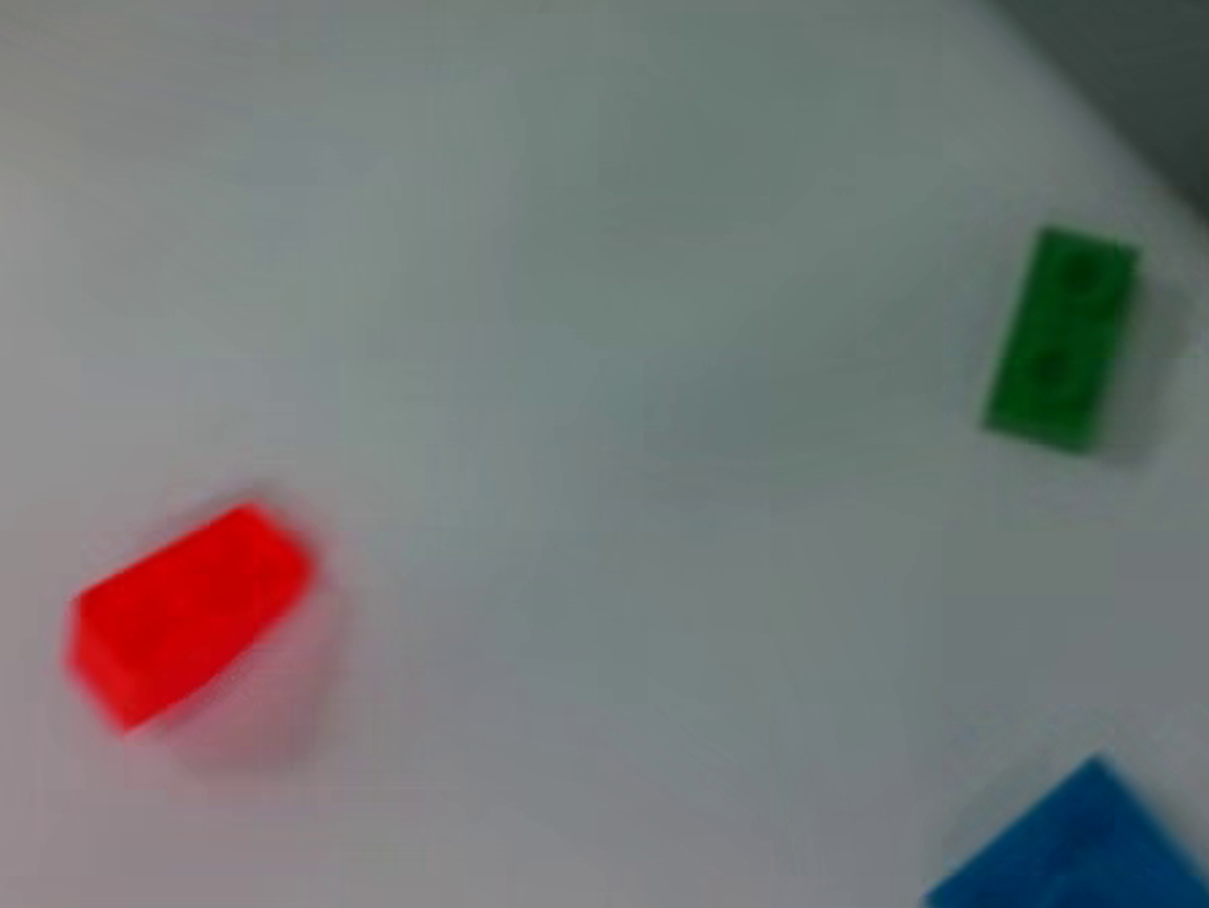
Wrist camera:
From the image, the width of the red block at [162, 623] is estimated at 0.8 inches.
A ruler laid along the green block at [1078, 289] would read about 1.3 inches.
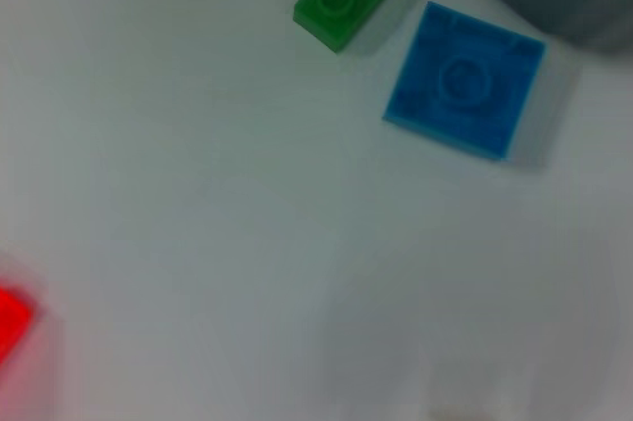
From the image, the width of the blue block is estimated at 1.3 inches.
